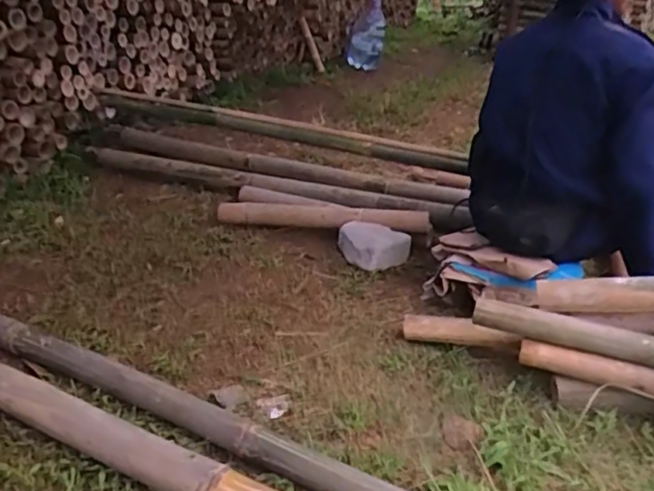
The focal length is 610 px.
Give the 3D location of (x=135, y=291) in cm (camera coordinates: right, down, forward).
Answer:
(-52.0, 12.5, 164.9)

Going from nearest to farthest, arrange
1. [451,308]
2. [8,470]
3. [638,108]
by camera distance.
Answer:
[8,470] < [638,108] < [451,308]

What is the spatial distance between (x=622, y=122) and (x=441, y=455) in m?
0.80

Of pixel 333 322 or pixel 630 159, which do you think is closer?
pixel 630 159

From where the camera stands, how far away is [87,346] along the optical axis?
1361mm

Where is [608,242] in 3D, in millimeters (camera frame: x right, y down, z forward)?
(652, -8, 1409)

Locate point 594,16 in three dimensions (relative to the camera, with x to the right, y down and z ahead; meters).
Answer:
(0.594, -0.507, 1.350)

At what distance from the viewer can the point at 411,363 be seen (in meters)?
1.39

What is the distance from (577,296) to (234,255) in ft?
3.31

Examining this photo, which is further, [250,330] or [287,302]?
[287,302]

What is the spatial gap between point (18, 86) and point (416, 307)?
1720 millimetres

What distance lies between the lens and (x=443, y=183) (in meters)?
2.32

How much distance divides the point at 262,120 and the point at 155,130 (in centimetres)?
66.8

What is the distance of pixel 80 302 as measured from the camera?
154.6 centimetres

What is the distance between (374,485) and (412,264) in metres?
0.96

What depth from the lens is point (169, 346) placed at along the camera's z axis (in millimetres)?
1399

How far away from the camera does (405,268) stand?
1.84 m

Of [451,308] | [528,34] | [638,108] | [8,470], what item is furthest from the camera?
[451,308]

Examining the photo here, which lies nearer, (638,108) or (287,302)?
(638,108)

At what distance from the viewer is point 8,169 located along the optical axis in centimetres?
223.2

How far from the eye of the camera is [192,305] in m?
1.58

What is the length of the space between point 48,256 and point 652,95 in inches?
63.58

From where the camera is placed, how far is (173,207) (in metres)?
2.21
